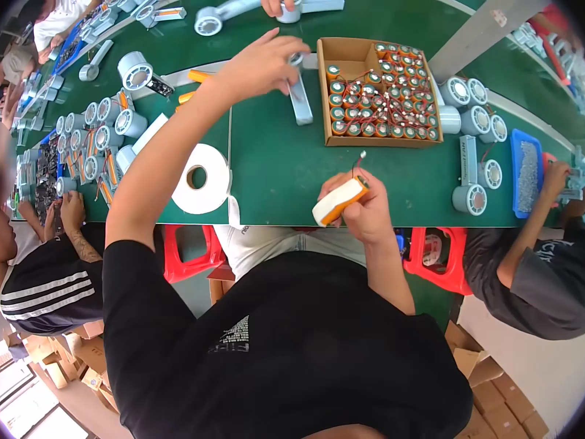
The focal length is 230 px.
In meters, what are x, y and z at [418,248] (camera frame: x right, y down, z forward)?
(0.604, 0.135, 0.950)

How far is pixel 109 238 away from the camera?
22.5 centimetres

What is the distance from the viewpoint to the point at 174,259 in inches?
31.52

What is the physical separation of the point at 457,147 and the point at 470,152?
31 mm

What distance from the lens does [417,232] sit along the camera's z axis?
3.189 ft

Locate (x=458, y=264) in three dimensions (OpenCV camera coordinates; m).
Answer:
(0.631, 0.168, 0.669)

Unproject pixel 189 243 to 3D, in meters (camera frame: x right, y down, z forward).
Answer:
(-0.615, 0.143, 1.243)

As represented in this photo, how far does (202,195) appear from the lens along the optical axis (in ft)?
1.270

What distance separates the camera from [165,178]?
0.252 metres

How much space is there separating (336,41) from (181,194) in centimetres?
39.3

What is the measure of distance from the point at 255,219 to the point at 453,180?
1.310 feet

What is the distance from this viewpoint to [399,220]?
39.4 cm

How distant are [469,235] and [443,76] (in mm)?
522

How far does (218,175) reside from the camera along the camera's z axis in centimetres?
37.8

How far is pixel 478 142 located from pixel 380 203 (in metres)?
0.348

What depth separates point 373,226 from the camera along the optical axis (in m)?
0.265

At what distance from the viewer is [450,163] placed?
354 millimetres
